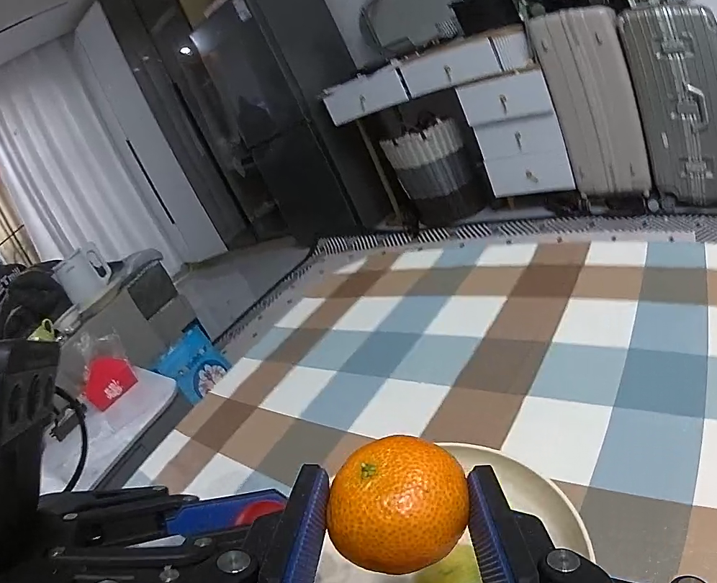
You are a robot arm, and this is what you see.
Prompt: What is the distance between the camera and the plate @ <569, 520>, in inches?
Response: The plate @ <569, 520> appears at a camera distance of 7.0 in.

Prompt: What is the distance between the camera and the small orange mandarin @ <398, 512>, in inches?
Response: The small orange mandarin @ <398, 512> appears at a camera distance of 4.0 in.

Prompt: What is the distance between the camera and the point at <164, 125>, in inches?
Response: The point at <164, 125> appears at a camera distance of 105.5 in.

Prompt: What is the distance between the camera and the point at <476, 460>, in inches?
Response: The point at <476, 460> appears at a camera distance of 9.5 in.

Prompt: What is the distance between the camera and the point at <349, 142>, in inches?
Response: The point at <349, 142> appears at a camera distance of 83.7 in.

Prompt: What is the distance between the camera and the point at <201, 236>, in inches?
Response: The point at <201, 236> appears at a camera distance of 126.9 in.

